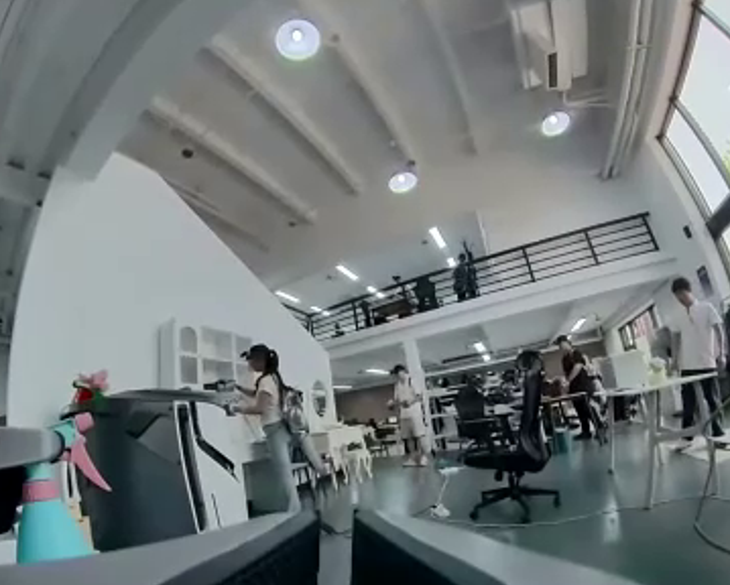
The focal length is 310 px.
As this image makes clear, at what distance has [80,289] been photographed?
172.6 cm

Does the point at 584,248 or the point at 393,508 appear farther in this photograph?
the point at 584,248

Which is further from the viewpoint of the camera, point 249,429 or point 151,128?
point 151,128

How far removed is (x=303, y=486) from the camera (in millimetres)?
3163

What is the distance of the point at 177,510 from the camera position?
0.852 meters

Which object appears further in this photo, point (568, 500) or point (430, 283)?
point (430, 283)

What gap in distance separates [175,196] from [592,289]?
6.043 metres

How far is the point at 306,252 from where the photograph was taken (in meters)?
7.551

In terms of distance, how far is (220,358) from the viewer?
2659mm

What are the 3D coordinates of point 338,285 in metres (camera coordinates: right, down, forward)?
(-0.750, -0.215, 8.834)

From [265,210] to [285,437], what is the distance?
18.731ft

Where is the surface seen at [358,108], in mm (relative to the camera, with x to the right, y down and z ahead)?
(-62, -3274, 5284)

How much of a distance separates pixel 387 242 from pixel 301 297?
345.1 centimetres

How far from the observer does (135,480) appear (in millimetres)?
797

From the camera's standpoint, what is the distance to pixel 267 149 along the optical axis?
5594mm

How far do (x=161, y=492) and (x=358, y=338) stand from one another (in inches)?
209.04

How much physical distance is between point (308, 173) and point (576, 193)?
204.61 inches

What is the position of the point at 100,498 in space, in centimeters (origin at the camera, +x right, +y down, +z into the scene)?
(-97.2, 71.0, 71.9)

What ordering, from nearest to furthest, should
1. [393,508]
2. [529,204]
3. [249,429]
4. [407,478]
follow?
[393,508], [249,429], [407,478], [529,204]

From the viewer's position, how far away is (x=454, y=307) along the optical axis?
5.462m

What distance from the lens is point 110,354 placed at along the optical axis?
182.5 centimetres

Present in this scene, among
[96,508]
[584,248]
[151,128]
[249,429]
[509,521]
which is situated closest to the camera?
[96,508]

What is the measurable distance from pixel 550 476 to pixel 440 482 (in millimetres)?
1126
